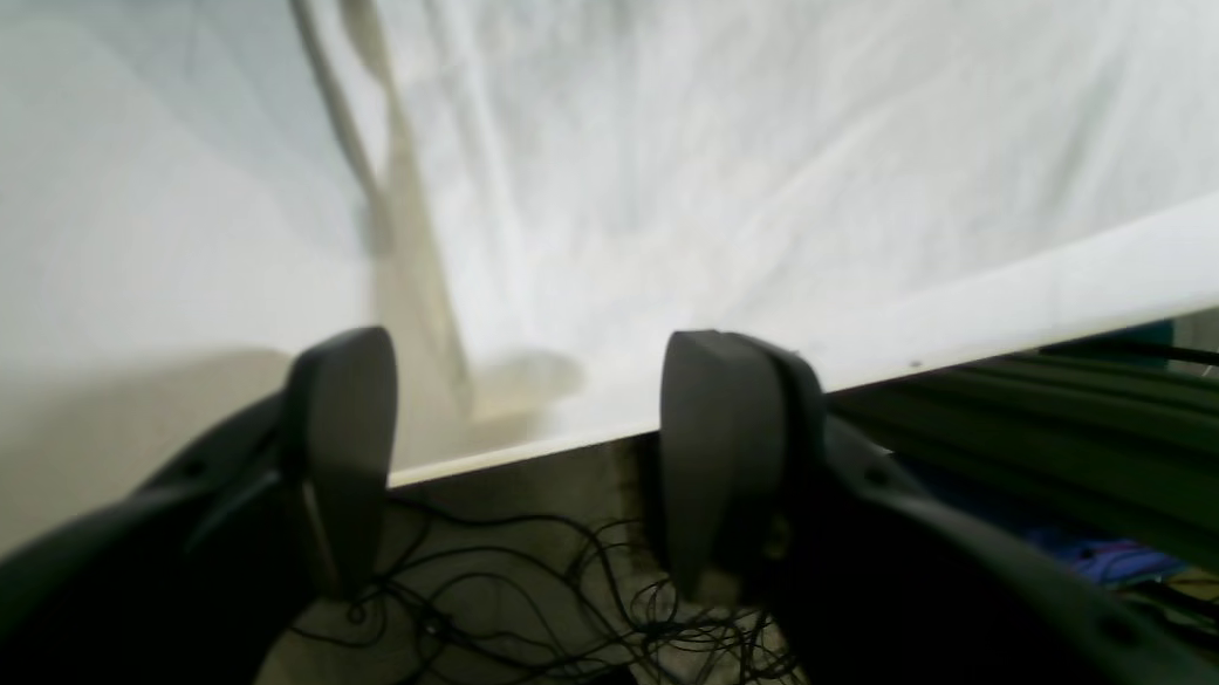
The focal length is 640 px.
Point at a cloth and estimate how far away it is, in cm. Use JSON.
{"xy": [659, 162], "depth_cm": 13.1}
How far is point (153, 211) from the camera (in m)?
0.12
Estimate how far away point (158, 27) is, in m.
0.12
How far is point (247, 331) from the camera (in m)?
0.13
